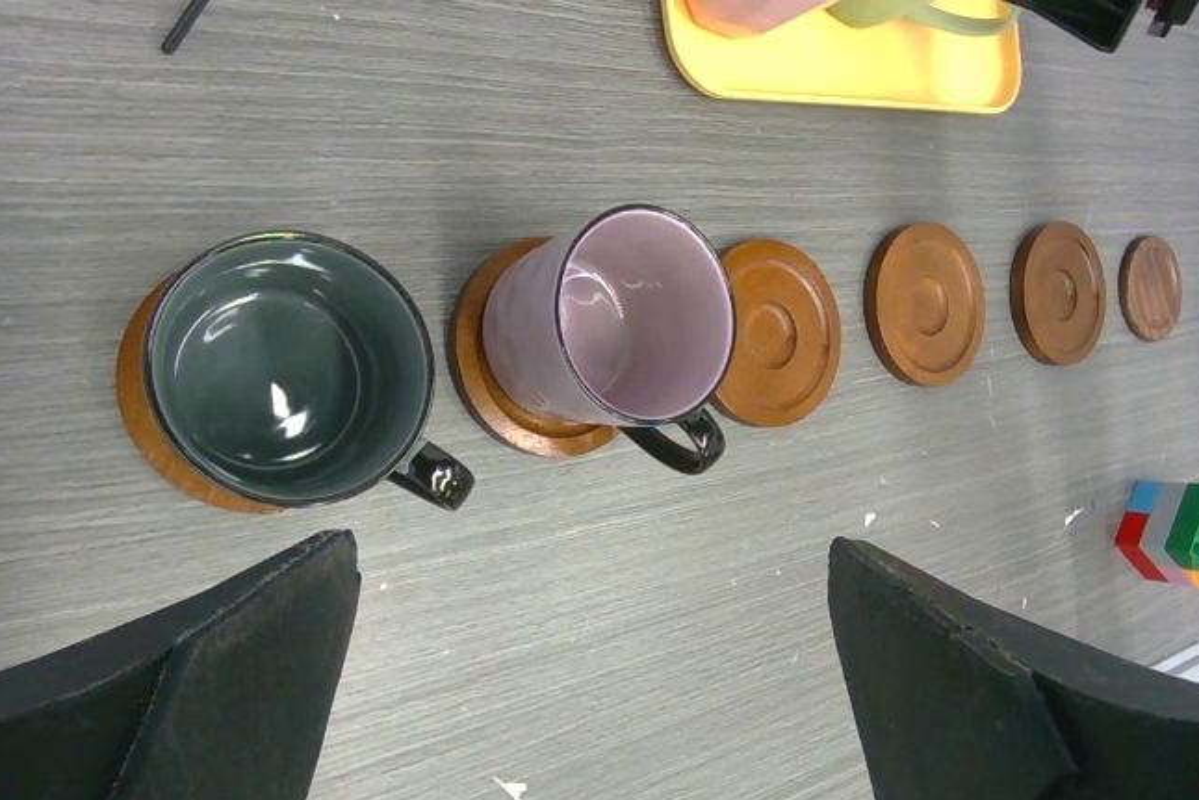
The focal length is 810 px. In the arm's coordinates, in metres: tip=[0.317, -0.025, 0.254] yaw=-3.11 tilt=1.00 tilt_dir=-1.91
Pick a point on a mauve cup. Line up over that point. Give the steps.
Mauve cup: pixel (611, 307)
Going straight down, the gripper lands at: (336, 504)
Gap right in the image ≈ 0.130 m
Gap up in the image ≈ 0.097 m
Image right, in the arm's axes = (cos(yaw), sin(yaw)) = (cos(-3.11), sin(-3.11)) = (-1.000, -0.032)
Image up, in the arm's axes = (-sin(yaw), cos(yaw)) = (0.032, -1.000)
Move = gap right · image right + gap up · image up = 0.130 · (-1.000, -0.032) + 0.097 · (0.032, -1.000) = (-0.127, -0.101) m
Target = tip + move = (0.317, -0.025) + (-0.127, -0.101) = (0.190, -0.126) m
Distance to move = √((-0.127)² + (-0.101)²) = 0.162 m
Already lined up (within 0.02 m)? 0.162 ≥ 0.02, so no
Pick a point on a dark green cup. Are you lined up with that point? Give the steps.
Dark green cup: pixel (288, 351)
Going straight down, the gripper lands at: (336, 504)
Gap right in the image ≈ -0.024 m
Gap up in the image ≈ 0.065 m
Image right, in the arm's axes = (cos(yaw), sin(yaw)) = (cos(-3.11), sin(-3.11)) = (-1.000, -0.032)
Image up, in the arm's axes = (-sin(yaw), cos(yaw)) = (0.032, -1.000)
Move = gap right · image right + gap up · image up = -0.024 · (-1.000, -0.032) + 0.065 · (0.032, -1.000) = (0.026, -0.064) m
Target = tip + move = (0.317, -0.025) + (0.026, -0.064) = (0.343, -0.089) m
Distance to move = √(0.026² + (-0.064)²) = 0.069 m
Lined up (within 0.02 m)? 0.069 ≥ 0.02, so no
